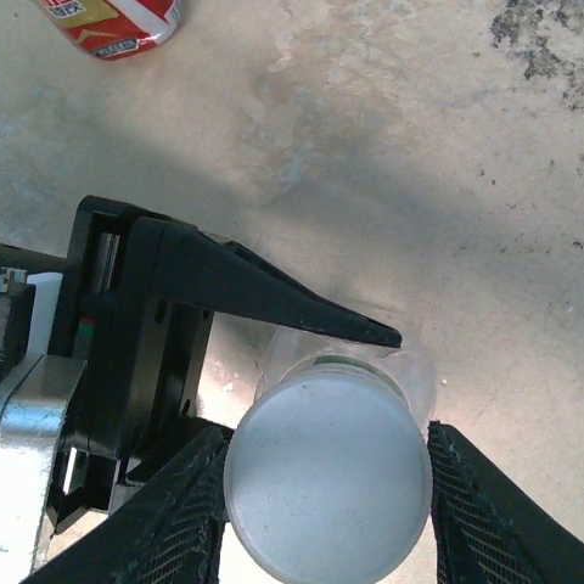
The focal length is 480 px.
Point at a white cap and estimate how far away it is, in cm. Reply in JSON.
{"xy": [329, 465], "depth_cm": 8.9}
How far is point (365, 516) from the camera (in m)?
0.088
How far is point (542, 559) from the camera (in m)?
0.052
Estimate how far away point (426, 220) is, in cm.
25.4
